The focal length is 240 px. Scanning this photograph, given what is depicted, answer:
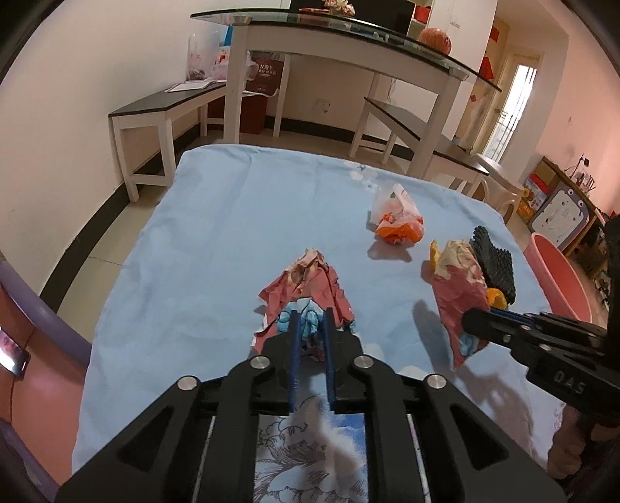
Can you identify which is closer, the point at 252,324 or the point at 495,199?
the point at 252,324

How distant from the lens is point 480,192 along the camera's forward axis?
3.031 ft

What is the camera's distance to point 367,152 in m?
1.66

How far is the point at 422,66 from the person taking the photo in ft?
1.42

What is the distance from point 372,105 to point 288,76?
613mm

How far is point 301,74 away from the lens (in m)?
1.35

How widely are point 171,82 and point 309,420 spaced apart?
4.926 feet

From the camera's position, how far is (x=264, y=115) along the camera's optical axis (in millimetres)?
1473

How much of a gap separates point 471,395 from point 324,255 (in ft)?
0.58

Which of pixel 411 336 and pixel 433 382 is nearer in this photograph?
pixel 433 382

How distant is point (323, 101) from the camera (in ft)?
4.96

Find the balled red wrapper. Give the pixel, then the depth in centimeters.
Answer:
(310,286), 14.4 centimeters

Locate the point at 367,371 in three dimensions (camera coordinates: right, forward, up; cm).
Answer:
(1.9, 7.1, -3.9)

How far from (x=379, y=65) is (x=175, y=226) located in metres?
0.62

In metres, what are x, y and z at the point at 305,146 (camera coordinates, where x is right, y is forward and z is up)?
(-0.034, 1.516, 0.741)

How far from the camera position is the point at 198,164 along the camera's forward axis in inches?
9.95

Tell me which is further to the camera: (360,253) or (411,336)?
(360,253)

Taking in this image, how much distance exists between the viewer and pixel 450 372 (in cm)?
14.9
